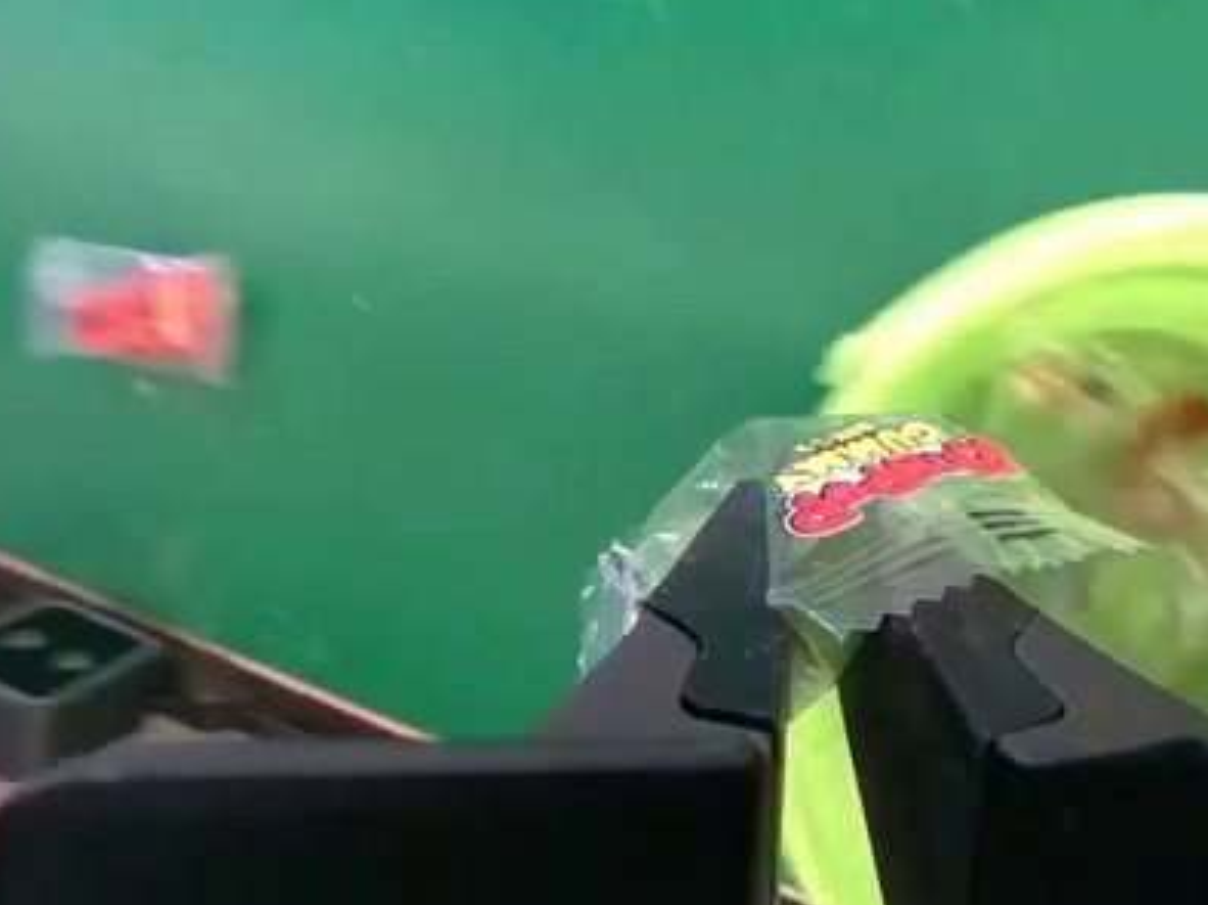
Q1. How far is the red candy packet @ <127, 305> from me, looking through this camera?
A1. Roughly 31.0 centimeters.

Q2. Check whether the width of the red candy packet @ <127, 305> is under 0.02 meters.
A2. no

